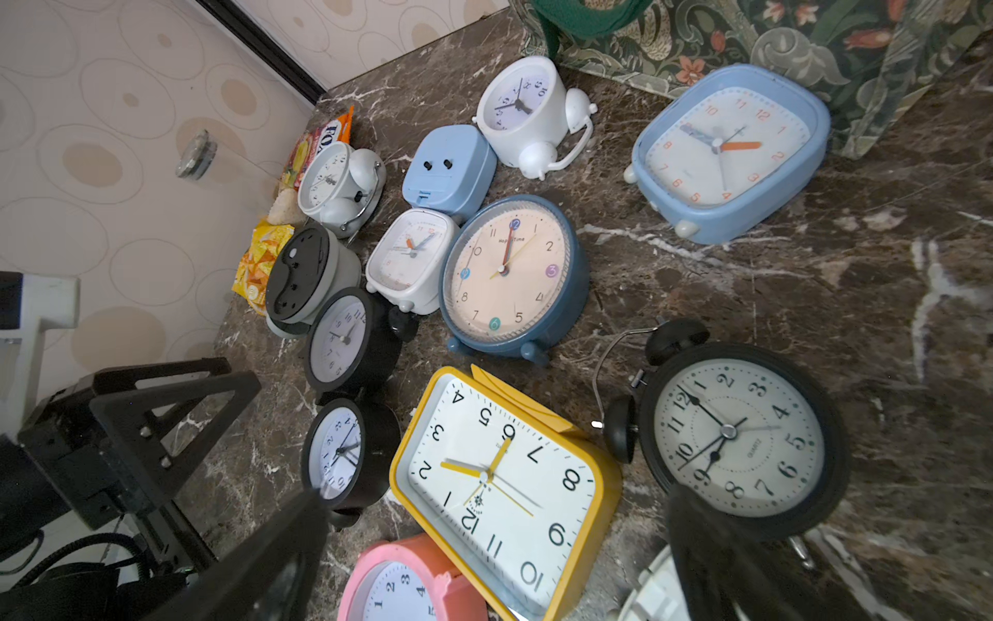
Input: I'm the arm. In my wrist camera, how far is the light blue clock at (x=729, y=151) above or below where I'm pointing?
Output: Go 7.2cm up.
Input: Relative to where the hand is now, is the round blue-rimmed clock at (x=515, y=275) left or right?
Output: I'd say right.
Input: Does the light blue clock at (x=729, y=151) appear on the left or right relative to the tool tip?
Output: It's right for the light blue clock at (x=729, y=151).
Input: Is the gap between the fingertips and the yellow square clock at (x=505, y=482) smaller than 10cm? True or false?
Output: False.
